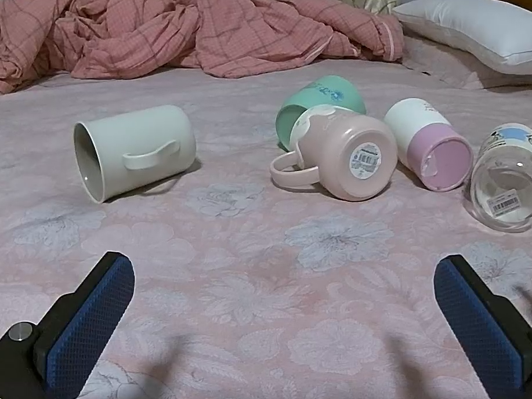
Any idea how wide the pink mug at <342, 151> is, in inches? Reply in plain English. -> From the image, the width of the pink mug at <342, 151> is estimated at 4 inches.
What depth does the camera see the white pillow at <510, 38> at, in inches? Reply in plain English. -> Relative to the camera, the white pillow at <510, 38> sits at a depth of 30 inches.
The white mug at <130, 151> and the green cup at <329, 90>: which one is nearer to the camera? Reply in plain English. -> Comparing the white mug at <130, 151> and the green cup at <329, 90>, the smaller distance from the camera belongs to the white mug.
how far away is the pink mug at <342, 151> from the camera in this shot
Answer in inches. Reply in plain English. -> The pink mug at <342, 151> has a depth from the camera of 12 inches.
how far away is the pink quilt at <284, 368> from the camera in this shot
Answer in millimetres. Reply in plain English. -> The pink quilt at <284, 368> appears at a camera distance of 150 millimetres.
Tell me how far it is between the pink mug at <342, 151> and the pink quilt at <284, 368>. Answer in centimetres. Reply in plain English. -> The straight-line distance between the pink mug at <342, 151> and the pink quilt at <284, 368> is 20 centimetres.
